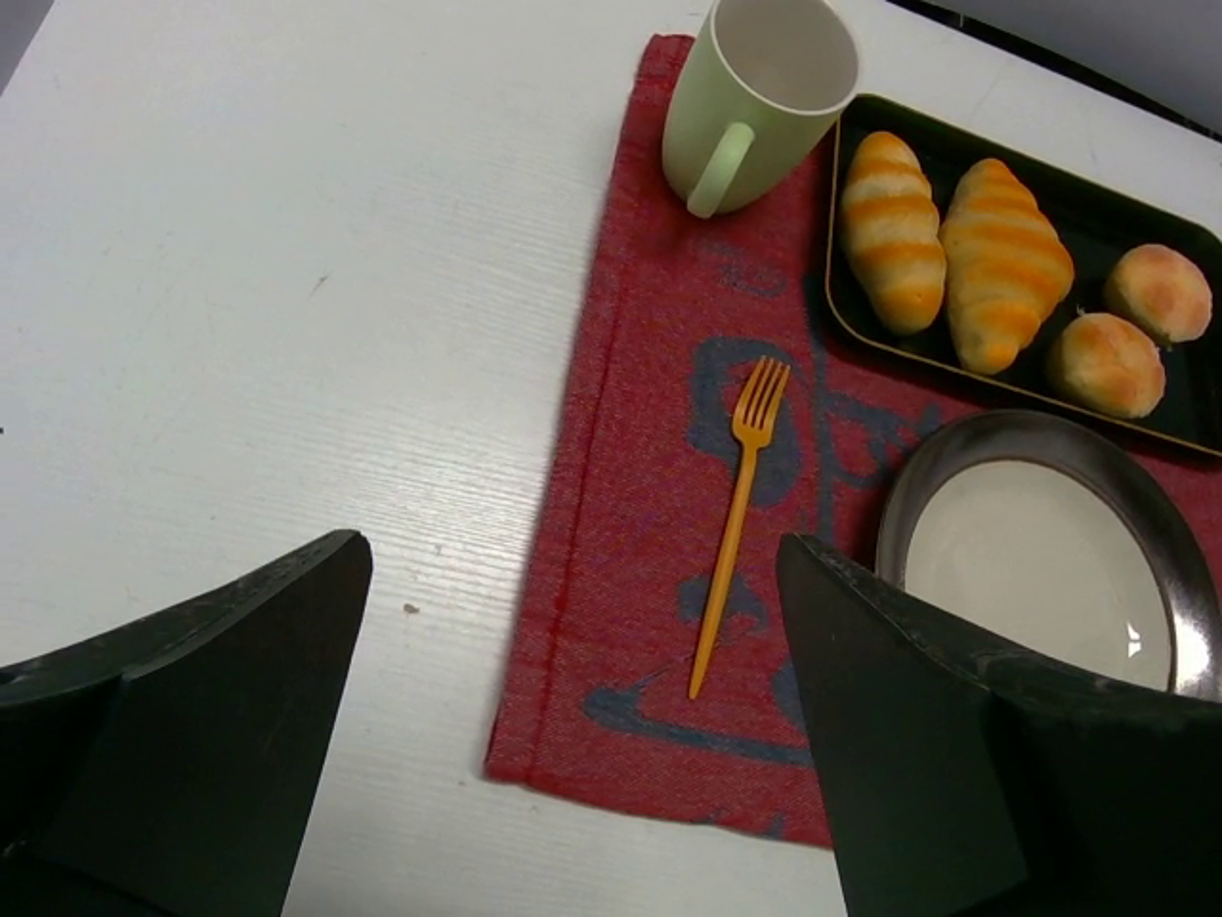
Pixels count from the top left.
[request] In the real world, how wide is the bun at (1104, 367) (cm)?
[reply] 6.7 cm
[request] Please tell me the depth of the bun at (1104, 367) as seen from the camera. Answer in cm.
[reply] 43.1 cm
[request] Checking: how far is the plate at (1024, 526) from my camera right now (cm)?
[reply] 42.0 cm
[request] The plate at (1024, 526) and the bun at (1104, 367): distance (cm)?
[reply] 10.6 cm
